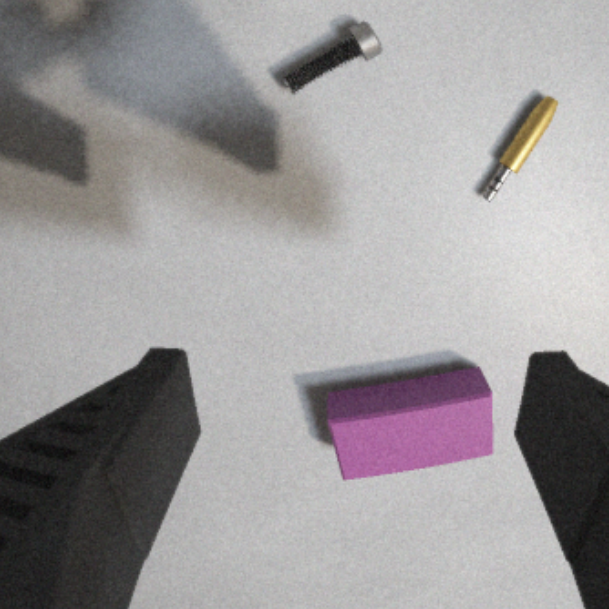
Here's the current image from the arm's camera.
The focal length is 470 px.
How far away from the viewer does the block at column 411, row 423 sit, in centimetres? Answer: 17.2
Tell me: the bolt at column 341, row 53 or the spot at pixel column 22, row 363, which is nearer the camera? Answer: bolt at column 341, row 53
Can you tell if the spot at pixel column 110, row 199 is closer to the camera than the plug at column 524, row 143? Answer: No.
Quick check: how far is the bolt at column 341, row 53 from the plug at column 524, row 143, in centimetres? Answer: 6.8
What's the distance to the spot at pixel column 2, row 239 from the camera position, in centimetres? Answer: 17.8
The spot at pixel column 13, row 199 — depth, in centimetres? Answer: 17.0
